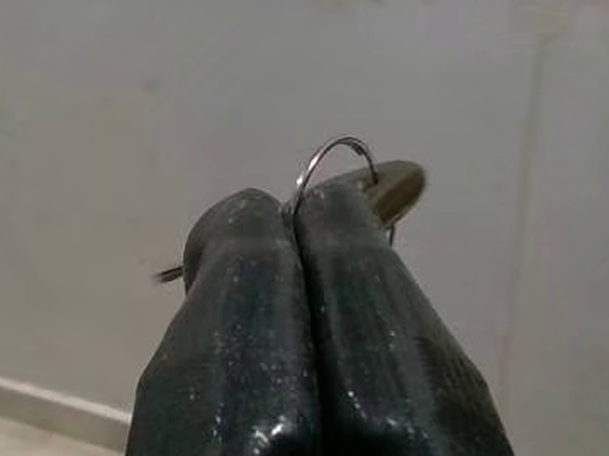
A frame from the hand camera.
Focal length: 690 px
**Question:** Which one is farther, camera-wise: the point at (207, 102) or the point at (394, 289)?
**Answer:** point at (207, 102)

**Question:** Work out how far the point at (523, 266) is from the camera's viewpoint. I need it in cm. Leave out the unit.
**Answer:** 86

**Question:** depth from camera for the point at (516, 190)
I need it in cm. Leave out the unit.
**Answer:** 82

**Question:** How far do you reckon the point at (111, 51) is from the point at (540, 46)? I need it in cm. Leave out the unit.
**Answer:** 52

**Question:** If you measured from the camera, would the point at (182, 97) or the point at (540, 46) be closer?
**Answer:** point at (540, 46)

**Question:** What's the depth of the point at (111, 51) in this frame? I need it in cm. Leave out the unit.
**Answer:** 87

